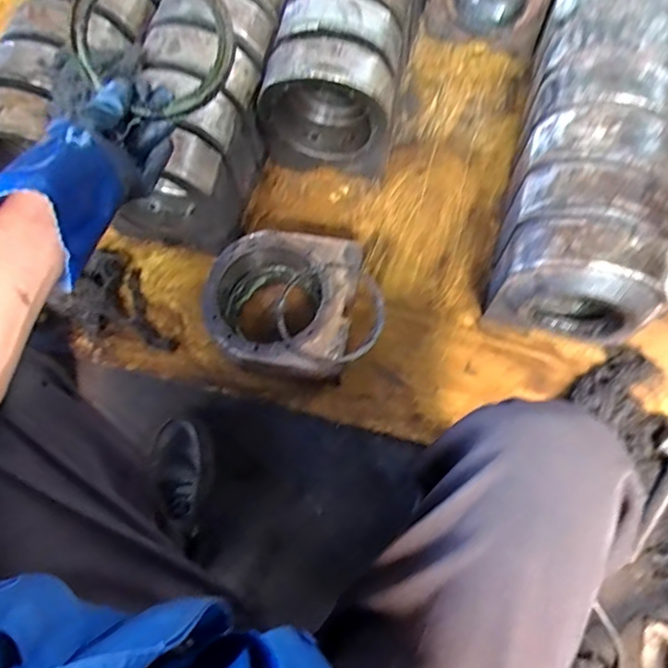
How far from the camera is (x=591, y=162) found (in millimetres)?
767

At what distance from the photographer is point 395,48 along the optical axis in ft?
3.087

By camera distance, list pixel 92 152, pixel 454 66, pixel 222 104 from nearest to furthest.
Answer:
pixel 92 152 < pixel 222 104 < pixel 454 66

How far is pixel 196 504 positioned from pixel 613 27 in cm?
100.0

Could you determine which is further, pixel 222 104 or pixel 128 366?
pixel 128 366

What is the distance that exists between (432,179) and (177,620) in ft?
3.023

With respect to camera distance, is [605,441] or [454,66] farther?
[454,66]

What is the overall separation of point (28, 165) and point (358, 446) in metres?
0.633

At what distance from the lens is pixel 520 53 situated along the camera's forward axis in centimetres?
113.4

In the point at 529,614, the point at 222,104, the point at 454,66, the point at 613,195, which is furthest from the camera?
the point at 454,66

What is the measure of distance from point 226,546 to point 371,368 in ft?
1.215

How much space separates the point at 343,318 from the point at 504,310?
272 millimetres

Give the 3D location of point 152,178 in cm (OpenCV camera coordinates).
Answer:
(-20.4, -17.5, 59.8)

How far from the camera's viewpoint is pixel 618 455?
0.388 m

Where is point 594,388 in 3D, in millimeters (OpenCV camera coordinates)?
(427, 89, 869)

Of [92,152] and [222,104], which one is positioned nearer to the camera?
[92,152]

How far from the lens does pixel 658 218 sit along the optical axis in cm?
74.2

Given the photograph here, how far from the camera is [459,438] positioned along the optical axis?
452mm

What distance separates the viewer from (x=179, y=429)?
2.795ft

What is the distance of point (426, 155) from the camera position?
107.6cm

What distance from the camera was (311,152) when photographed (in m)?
1.035

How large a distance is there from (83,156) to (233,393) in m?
0.517

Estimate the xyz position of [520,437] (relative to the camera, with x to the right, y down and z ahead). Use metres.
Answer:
(0.135, 0.075, 0.385)
